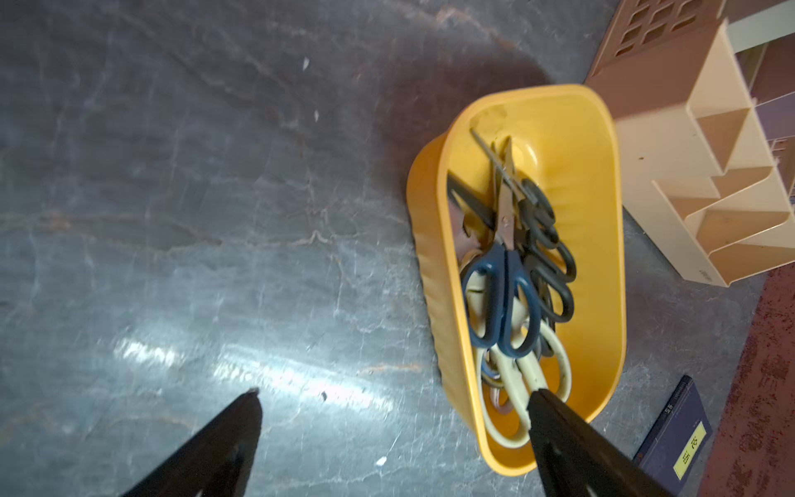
Input: displacement to the yellow box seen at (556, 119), fingertip origin, gripper axes
Use centimeters.
Output: 12.4 centimeters to the right, 7.3 centimeters up and 16.9 centimeters forward to reach the yellow box.
Input: The scissors seen at (498, 263) sideways from the fingers: how far in centimeters?
Output: Just about 7.2 centimeters to the right.
Input: Find the depth of the scissors seen at (498, 263). Use centimeters.
Output: Roughly 19.4 centimeters from the viewpoint.
